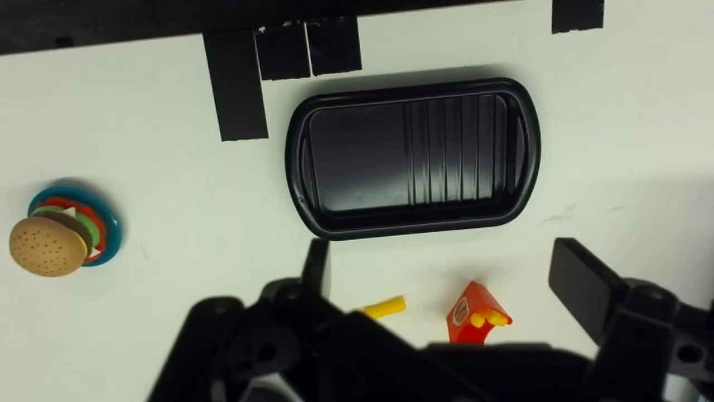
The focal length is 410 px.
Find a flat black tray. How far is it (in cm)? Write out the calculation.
Position in the image: (409, 158)
Edge pixels: (286, 171), (541, 148)
Span in pixels = √((541 − 286)² + (171 − 148)²) = 256 px
Real span ≈ 26.3 cm
Depth = focal length × real span ÷ span in pixels = 410 × 26.3 ÷ 256 = 42.1 cm
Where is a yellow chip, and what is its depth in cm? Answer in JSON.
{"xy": [385, 307], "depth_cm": 50.2}
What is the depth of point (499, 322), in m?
0.430
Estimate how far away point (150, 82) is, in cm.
41.5
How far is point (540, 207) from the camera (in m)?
0.468
